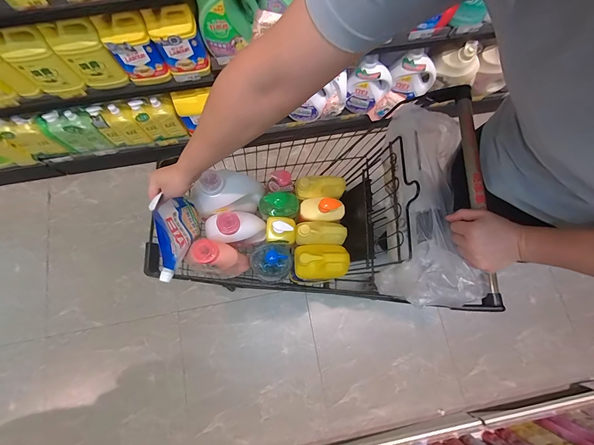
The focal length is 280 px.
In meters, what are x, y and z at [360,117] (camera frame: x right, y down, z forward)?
(0.321, -0.533, 1.447)

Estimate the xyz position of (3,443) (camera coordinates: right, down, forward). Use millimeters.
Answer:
(-1337, 1007, 1296)

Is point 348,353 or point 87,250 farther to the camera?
point 87,250

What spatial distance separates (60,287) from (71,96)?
0.927m

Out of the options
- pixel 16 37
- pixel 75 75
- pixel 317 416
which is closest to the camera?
pixel 16 37

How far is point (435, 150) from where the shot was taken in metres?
0.673

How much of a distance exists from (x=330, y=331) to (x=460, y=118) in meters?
1.066

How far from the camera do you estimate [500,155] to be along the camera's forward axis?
534mm

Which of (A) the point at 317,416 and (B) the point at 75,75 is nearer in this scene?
(B) the point at 75,75

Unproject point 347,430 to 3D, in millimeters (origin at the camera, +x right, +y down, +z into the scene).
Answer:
(221, 909, 1244)

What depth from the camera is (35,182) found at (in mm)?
1579

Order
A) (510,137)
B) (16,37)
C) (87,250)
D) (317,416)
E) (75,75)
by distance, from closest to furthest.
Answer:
1. (510,137)
2. (16,37)
3. (75,75)
4. (317,416)
5. (87,250)

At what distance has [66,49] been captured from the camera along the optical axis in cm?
93.0

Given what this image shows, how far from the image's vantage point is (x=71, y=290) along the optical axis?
56.00 inches

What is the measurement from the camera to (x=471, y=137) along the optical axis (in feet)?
1.993

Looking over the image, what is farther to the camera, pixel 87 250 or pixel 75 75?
pixel 87 250

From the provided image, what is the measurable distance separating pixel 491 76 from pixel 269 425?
1947 mm

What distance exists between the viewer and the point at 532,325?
1411 mm

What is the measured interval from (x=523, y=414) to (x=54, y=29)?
2198 mm

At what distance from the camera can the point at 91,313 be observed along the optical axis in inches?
54.77

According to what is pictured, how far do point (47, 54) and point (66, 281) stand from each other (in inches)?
41.03

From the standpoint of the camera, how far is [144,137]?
53.18 inches

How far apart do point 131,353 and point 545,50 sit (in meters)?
1.672
